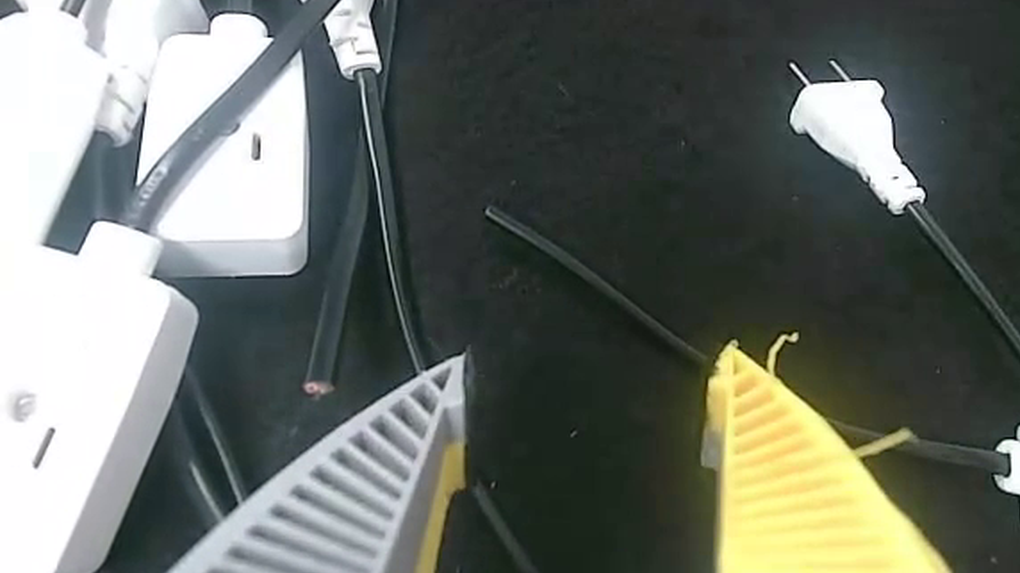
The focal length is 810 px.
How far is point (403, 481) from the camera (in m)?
0.098
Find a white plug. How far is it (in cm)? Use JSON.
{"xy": [846, 116], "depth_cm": 21.1}
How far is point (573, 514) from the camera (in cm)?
16.6
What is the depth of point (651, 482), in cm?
17.2
